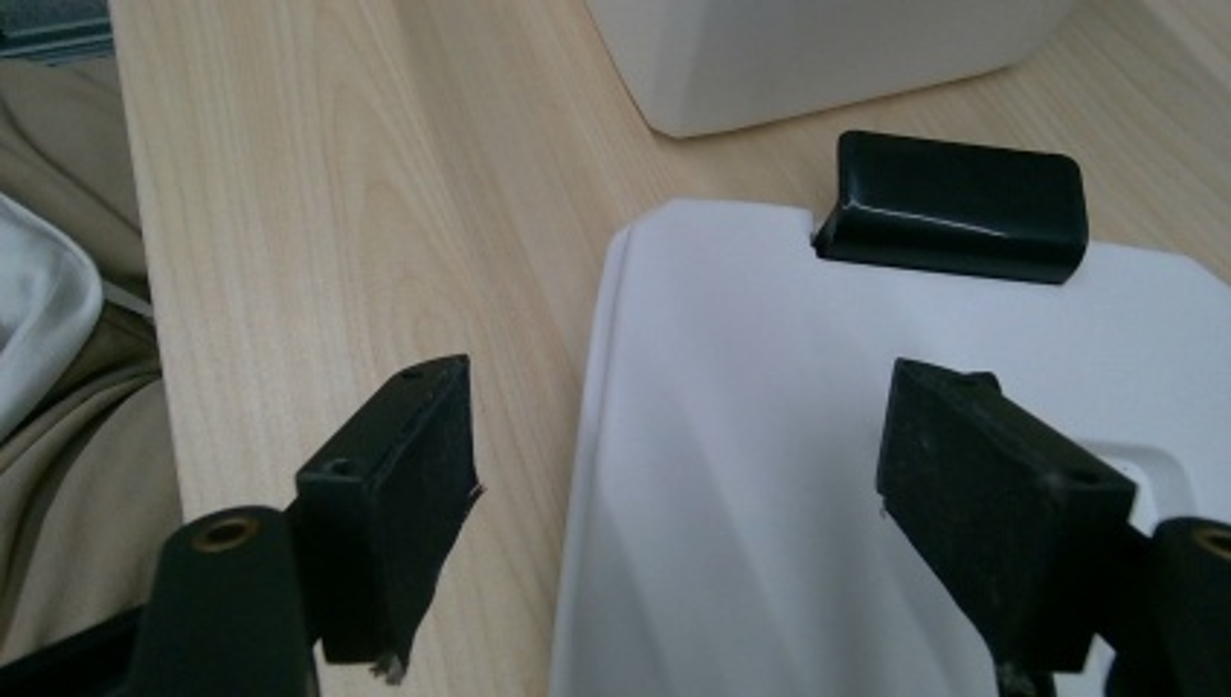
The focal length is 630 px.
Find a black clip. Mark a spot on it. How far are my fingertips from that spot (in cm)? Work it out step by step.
Where the fingertips would meet: at (664, 384), depth: about 11.2 cm
Black clip: at (953, 204), depth: about 16.3 cm
Forward = object depth - fingertip depth = 16.3 - 11.2 = 5.1 cm
Right of the fingertips: about 7.9 cm
Down from the fingertips: about -4.4 cm
Straight-line distance = sqrt(forward^2 + right^2 + down^2) = sqrt(5.1^2 + 7.9^2 + (-4.4)^2) = 10.4 cm
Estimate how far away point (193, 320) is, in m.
0.184
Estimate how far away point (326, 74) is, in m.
0.224
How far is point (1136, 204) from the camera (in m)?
0.223
